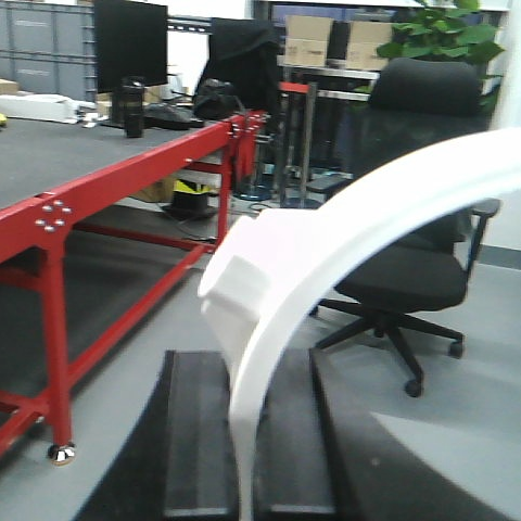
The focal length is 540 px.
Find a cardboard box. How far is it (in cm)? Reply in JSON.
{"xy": [308, 33], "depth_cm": 335.4}
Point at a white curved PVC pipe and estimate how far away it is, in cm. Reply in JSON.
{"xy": [277, 263], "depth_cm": 9.5}
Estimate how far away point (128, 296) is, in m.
2.413
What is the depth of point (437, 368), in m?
2.045
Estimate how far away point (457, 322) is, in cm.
236.9
